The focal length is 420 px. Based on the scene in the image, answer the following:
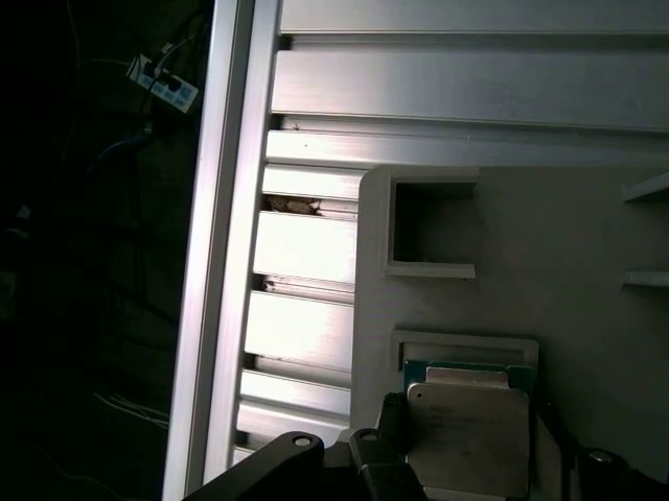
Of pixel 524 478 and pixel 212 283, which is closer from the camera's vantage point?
pixel 524 478

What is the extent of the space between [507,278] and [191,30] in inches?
46.18

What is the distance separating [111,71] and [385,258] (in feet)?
4.199

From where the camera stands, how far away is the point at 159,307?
3.456 ft

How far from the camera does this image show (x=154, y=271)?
3.480 ft

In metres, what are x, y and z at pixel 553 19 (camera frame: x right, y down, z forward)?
(0.090, -0.098, 0.168)

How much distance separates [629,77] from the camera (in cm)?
16.0

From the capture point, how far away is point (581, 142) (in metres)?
0.165

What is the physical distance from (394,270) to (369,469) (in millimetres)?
70

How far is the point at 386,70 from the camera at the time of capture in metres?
0.189

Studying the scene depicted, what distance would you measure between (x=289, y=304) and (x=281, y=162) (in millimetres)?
69

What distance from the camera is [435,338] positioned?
155 millimetres

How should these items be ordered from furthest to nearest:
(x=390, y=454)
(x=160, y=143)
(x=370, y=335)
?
1. (x=160, y=143)
2. (x=370, y=335)
3. (x=390, y=454)

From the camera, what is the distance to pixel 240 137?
0.203 meters

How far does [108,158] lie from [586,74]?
47.52 inches

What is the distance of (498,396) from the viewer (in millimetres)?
116

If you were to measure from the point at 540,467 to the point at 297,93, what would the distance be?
0.177 m

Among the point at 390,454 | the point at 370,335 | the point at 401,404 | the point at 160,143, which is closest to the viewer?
the point at 390,454

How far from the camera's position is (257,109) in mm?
201

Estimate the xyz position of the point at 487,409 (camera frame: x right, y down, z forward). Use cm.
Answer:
(4.4, 4.3, 11.6)

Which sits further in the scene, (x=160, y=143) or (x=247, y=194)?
(x=160, y=143)

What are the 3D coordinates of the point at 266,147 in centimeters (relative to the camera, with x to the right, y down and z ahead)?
(-3.2, -5.4, 20.1)

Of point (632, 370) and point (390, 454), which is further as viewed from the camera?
point (632, 370)
